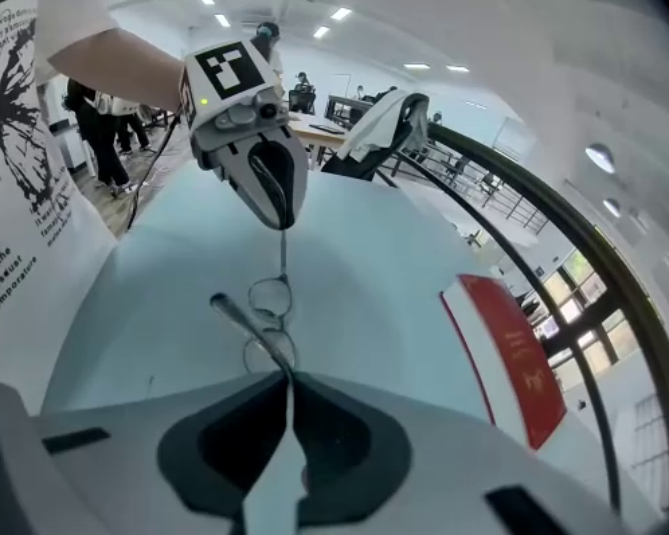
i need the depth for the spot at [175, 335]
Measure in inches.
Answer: 6.5
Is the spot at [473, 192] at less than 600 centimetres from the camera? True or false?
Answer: True
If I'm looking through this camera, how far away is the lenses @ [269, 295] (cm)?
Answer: 24.2
